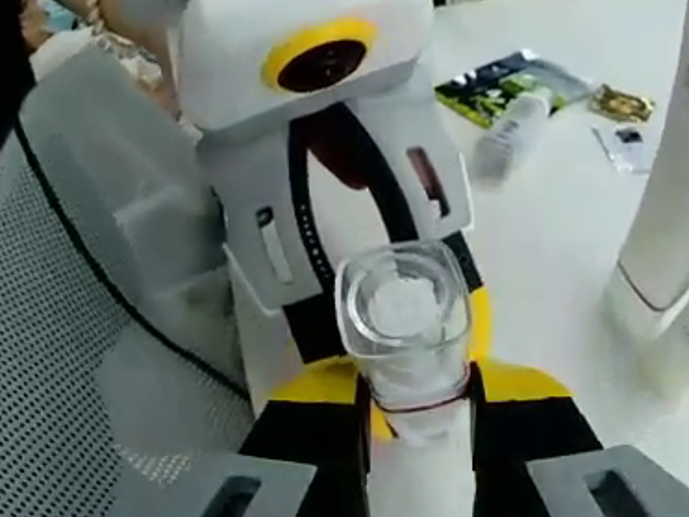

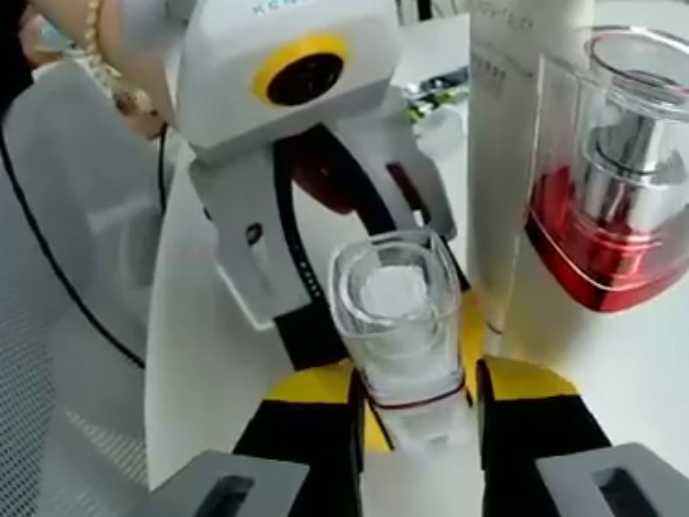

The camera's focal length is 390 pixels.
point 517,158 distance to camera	9.9 cm
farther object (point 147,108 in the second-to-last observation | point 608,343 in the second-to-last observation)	point 147,108 in the second-to-last observation
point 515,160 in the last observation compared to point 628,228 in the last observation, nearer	point 628,228 in the last observation
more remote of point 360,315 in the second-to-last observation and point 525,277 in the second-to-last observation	point 525,277 in the second-to-last observation
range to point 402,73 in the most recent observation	44.4 cm
